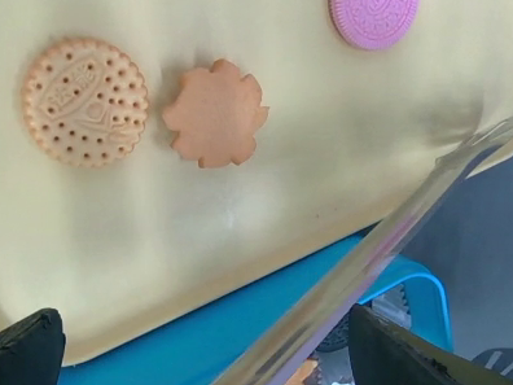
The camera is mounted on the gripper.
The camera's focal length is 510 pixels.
In a left-right flipped copy of this picture, which side would the round dotted orange cookie at 84,91 be on relative to the flower-shaped orange cookie at 216,112, right or left?
right
If the camera were level and pointing due north, would the round dotted orange cookie at 84,91 be toward the west or east?
west
